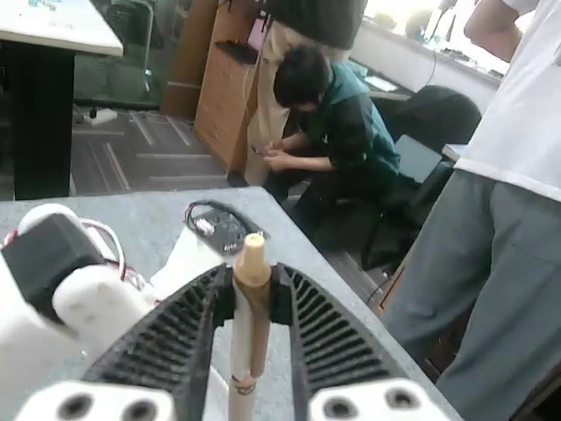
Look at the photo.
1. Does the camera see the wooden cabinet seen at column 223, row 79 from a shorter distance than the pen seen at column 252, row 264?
No.
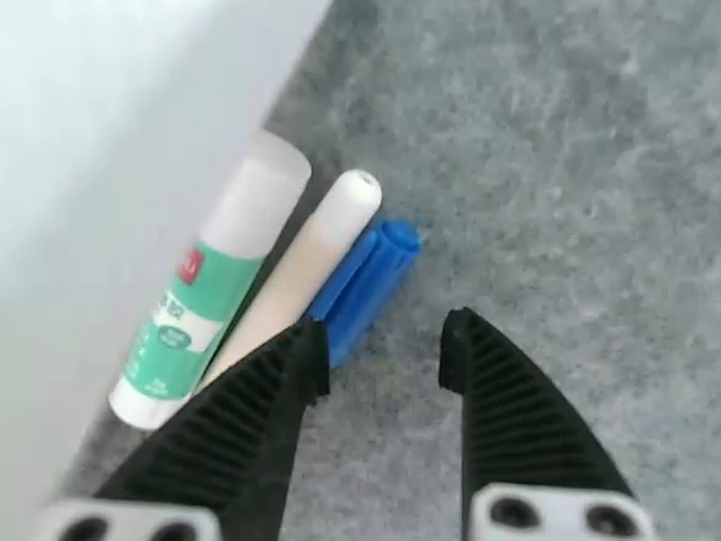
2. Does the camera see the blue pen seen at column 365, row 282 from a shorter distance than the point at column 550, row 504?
No.
